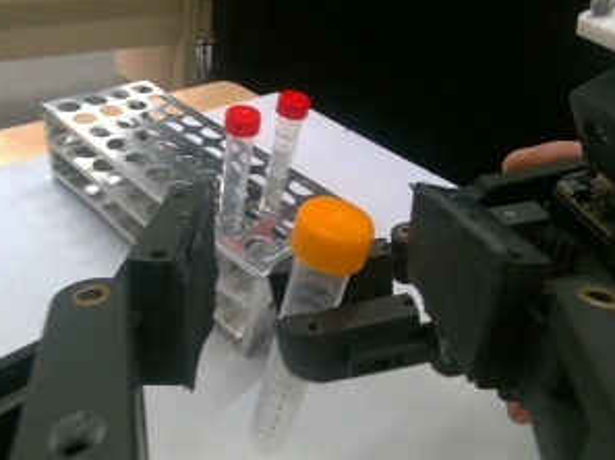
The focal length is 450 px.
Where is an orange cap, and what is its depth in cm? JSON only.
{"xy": [332, 231], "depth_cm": 11.3}
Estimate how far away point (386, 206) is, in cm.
45.2
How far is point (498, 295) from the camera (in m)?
0.073
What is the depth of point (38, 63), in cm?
227.2
